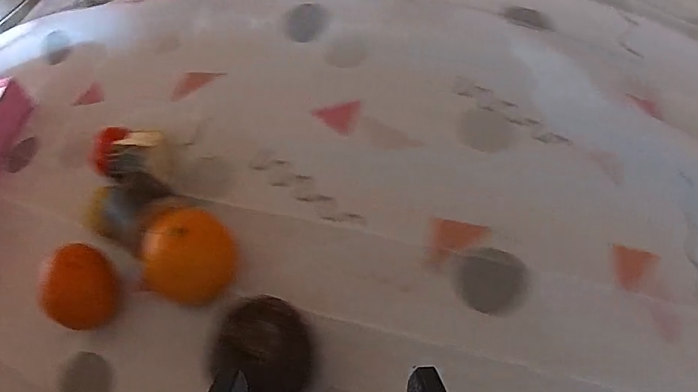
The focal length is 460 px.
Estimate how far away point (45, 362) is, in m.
0.196
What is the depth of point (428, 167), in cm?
21.9
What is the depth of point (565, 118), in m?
0.215
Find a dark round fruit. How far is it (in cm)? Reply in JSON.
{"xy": [262, 339], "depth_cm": 16.8}
